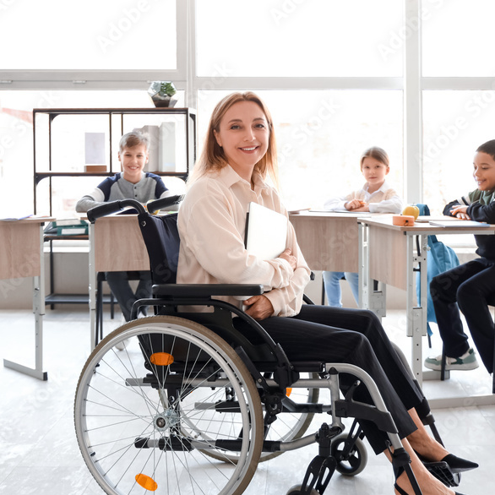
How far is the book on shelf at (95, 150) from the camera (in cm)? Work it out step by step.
Edges: (95, 132), (95, 172)
True size ≈ 26.5 cm
Size in the image = 172 − 132 = 40 px
Focal length ≈ 770 px
Distance = focal length × true size ÷ size in the image = 770 × 26.5 ÷ 40 = 510.1 cm
